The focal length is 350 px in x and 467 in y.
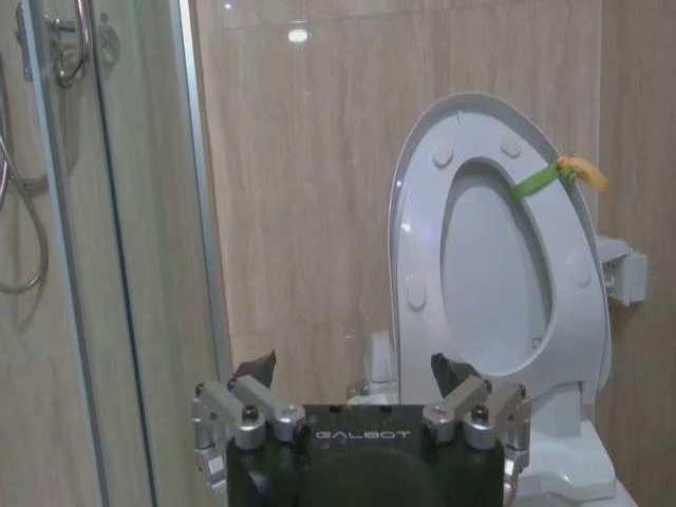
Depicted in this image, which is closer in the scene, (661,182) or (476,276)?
(476,276)

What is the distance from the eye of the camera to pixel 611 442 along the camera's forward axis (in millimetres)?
986

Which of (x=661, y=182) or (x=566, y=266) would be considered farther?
(x=661, y=182)

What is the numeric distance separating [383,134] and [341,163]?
0.411 ft

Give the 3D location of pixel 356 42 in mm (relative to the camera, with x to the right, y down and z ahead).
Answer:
(41, -415, 873)

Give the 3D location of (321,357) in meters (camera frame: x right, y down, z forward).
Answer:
(-0.052, 0.203, 0.941)

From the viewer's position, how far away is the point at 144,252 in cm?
65.1

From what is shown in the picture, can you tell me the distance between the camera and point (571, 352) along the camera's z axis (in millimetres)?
602

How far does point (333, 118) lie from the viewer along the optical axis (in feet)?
2.922

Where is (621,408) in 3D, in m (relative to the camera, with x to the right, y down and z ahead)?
(0.785, 0.312, 0.944)

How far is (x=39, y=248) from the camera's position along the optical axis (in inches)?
34.80

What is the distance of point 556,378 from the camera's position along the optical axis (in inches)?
24.06

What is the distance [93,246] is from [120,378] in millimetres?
172

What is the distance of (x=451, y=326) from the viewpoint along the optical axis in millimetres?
655

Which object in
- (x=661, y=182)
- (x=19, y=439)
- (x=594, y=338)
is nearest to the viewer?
(x=594, y=338)

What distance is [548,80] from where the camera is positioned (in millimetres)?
918

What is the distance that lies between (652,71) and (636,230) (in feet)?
0.923

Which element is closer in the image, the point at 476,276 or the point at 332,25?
the point at 476,276

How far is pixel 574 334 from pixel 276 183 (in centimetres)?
70.1

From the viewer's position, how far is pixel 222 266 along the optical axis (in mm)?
921

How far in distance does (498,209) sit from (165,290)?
0.688 metres

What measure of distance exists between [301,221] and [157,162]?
35.0 cm

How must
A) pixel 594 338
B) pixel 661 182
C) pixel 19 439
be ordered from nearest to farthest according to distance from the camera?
pixel 594 338
pixel 661 182
pixel 19 439
